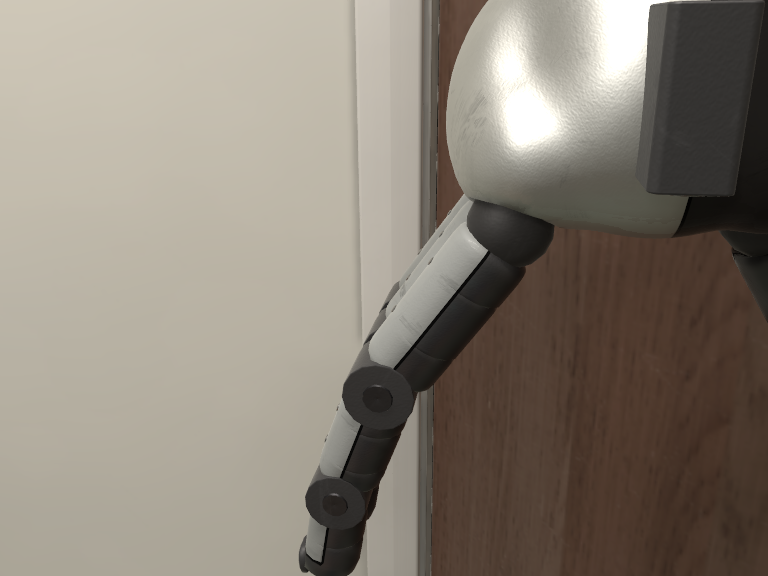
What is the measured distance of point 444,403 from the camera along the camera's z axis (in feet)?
2.115

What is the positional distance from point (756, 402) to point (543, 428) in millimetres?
168

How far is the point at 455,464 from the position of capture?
0.654 m

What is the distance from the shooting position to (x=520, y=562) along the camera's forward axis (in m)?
0.626

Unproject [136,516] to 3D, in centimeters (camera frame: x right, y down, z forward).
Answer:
(-26.3, 24.3, 76.6)

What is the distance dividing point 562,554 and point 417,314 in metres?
0.496

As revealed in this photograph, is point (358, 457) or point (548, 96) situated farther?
point (358, 457)

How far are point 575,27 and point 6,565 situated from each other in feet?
2.989

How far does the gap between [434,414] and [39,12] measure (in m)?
0.482

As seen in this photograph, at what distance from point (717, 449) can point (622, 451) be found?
0.231 ft

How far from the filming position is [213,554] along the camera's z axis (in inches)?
30.09

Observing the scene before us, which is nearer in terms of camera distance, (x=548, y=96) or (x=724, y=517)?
(x=548, y=96)

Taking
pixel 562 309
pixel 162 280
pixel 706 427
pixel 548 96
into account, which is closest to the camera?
pixel 548 96

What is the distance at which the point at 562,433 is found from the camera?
1.828ft

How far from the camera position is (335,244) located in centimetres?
62.0

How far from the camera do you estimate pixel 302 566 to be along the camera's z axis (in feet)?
0.646

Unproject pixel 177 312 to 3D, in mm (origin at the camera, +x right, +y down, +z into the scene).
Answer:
(-193, 23, 671)

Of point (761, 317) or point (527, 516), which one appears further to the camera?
point (527, 516)

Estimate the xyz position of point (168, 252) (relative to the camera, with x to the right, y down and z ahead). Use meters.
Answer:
(-0.195, -0.032, 0.652)

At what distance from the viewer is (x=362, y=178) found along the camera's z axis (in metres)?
0.581

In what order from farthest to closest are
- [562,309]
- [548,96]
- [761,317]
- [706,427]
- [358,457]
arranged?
[562,309] → [706,427] → [761,317] → [358,457] → [548,96]

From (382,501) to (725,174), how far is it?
0.611 meters

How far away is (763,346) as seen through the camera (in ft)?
1.415
